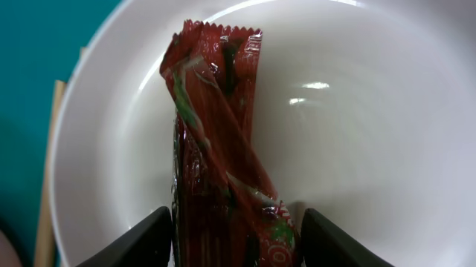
[INFO] the white plate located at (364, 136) left-right relation to gripper: right
[INFO] gripper advance to level with the white plate (centimeters): 2
